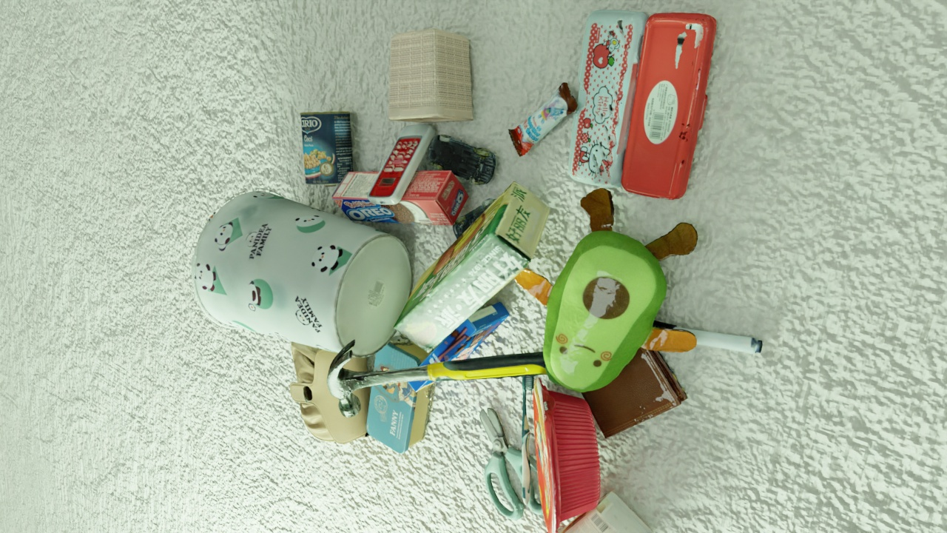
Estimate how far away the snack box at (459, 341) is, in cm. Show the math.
Endpoints: (412, 387), (504, 305)
Actual size ≈ 17.3 cm
Size in pixels = √((504 − 412)² + (387 − 305)²) = 123 px
Focal length ≈ 680 px
Distance = focal length × actual size / size in pixels = 680 × 17.3 / 123 = 95.6 cm
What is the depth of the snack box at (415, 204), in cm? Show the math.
Endpoints: (332, 198), (468, 198)
Actual size ≈ 19.5 cm
Size in pixels = 468 − 332 = 136 px
Distance = focal length × actual size / size in pixels = 680 × 19.5 / 136 = 97.5 cm
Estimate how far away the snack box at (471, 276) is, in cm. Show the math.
Endpoints: (405, 338), (542, 200)
Actual size ≈ 25.0 cm
Size in pixels = √((542 − 405)² + (338 − 200)²) = 194 px
Distance = focal length × actual size / size in pixels = 680 × 25.0 / 194 = 87.6 cm
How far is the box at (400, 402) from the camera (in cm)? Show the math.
Endpoints: (407, 342), (396, 452)
Actual size ≈ 17.2 cm
Size in pixels = √((407 − 396)² + (452 − 342)²) = 111 px
Distance = focal length × actual size / size in pixels = 680 × 17.2 / 111 = 105.4 cm
